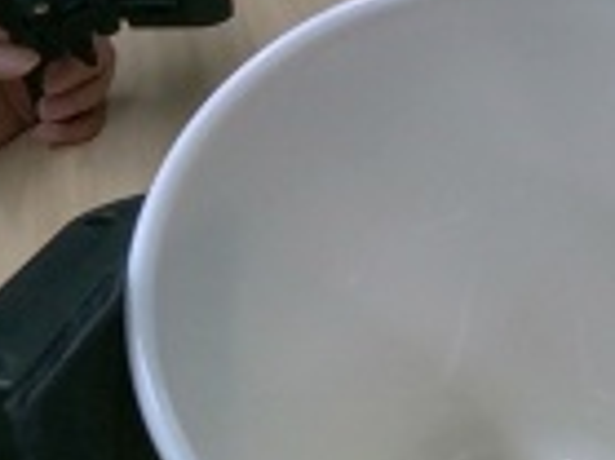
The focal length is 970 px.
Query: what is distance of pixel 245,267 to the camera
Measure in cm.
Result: 9.1
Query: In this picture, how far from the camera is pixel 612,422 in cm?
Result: 12.3
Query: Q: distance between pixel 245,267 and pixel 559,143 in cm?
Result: 3.3
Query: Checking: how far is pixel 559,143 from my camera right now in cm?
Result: 9.3
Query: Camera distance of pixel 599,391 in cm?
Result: 12.1
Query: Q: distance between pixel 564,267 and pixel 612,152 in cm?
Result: 1.9
